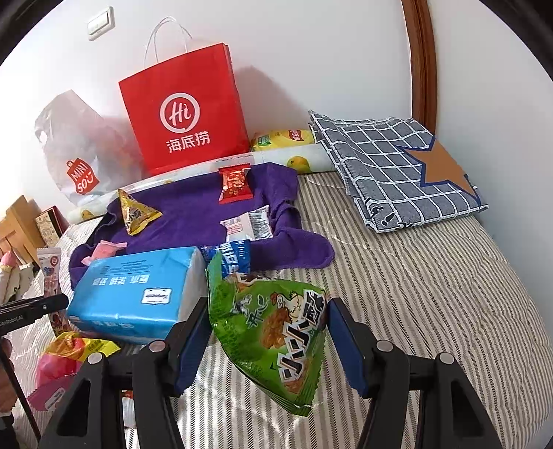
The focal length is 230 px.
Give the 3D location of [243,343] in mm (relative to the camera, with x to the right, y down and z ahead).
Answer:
(-14, 51, 87)

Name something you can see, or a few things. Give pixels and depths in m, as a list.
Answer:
- green bag (274,334): 0.093 m
- bed (440,283): 0.197 m

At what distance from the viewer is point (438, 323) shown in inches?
6.35

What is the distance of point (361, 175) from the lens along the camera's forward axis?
295 mm

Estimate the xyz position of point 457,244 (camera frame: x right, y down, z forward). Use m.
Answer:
(0.248, 0.021, 0.236)

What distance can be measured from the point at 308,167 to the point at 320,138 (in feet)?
0.31

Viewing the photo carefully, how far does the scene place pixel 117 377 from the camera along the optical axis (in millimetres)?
52

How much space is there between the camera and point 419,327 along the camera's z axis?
0.16 m

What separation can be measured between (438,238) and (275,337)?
0.27 metres

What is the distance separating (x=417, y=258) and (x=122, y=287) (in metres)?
0.32

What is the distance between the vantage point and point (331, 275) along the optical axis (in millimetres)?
230

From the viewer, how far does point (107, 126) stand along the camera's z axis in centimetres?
38.0

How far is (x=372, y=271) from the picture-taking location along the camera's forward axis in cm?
22.6

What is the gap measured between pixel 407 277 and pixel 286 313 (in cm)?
17.9

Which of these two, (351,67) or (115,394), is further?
(351,67)

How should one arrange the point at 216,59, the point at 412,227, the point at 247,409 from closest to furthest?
the point at 247,409
the point at 412,227
the point at 216,59

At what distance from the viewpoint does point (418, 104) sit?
0.46 meters

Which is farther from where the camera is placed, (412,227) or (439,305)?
(412,227)
